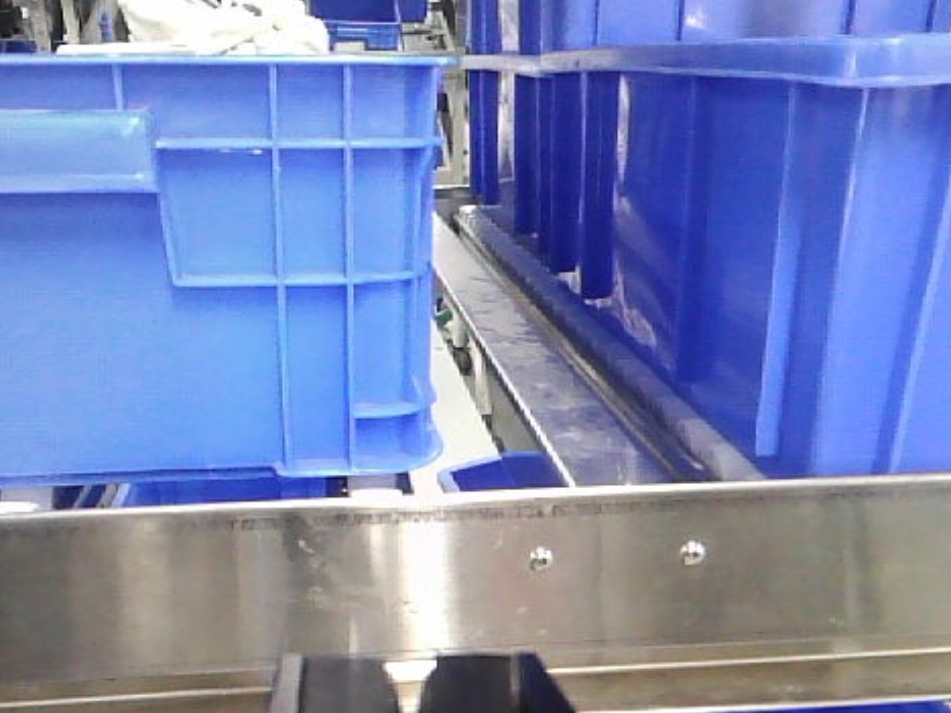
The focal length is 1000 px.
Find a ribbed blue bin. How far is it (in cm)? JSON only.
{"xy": [98, 258], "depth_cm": 36.5}
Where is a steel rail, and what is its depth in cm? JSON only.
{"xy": [362, 586], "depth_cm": 36.5}
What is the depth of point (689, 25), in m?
0.72
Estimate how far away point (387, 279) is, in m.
0.38
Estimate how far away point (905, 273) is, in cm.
35.7
